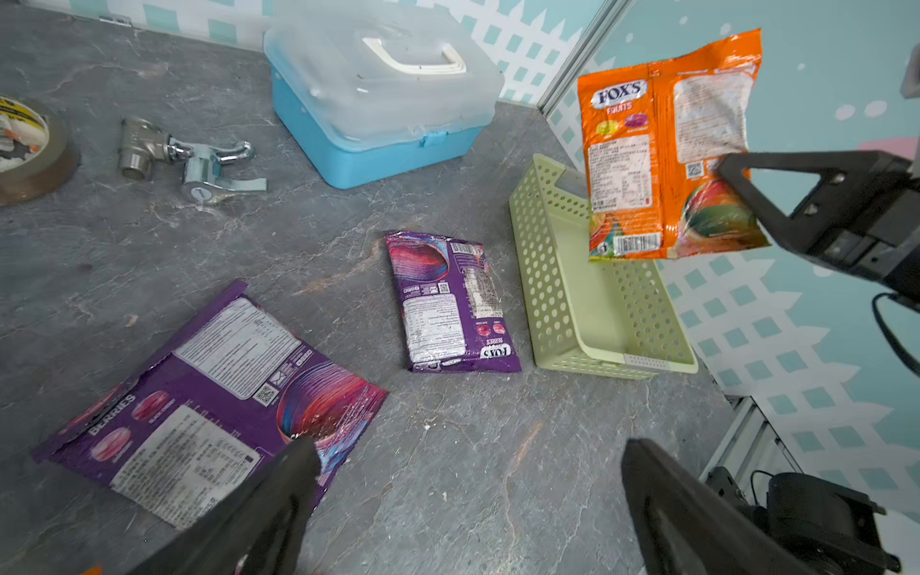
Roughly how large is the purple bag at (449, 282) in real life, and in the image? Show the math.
True size ≈ 15.3 cm
Edge pixels: (440, 235), (466, 370)
Size in pixels = √((466 − 440)² + (370 − 235)²) = 137 px
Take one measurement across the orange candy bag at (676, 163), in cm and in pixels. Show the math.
True size ≈ 15.5 cm
Edge pixels: (669, 59), (683, 256)
Size in pixels = √((683 − 669)² + (256 − 59)²) = 197 px
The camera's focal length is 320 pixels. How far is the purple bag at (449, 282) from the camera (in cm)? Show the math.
Distance = focal length × true size / size in pixels = 320 × 15.3 / 137 = 35.7 cm
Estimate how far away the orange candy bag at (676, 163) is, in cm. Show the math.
Distance = focal length × true size / size in pixels = 320 × 15.5 / 197 = 25.2 cm
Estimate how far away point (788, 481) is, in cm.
33.6
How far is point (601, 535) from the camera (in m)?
0.328
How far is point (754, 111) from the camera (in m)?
0.529
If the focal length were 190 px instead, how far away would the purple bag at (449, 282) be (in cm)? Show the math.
Distance = focal length × true size / size in pixels = 190 × 15.3 / 137 = 21.2 cm
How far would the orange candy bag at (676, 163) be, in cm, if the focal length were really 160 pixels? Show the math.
Distance = focal length × true size / size in pixels = 160 × 15.5 / 197 = 12.6 cm
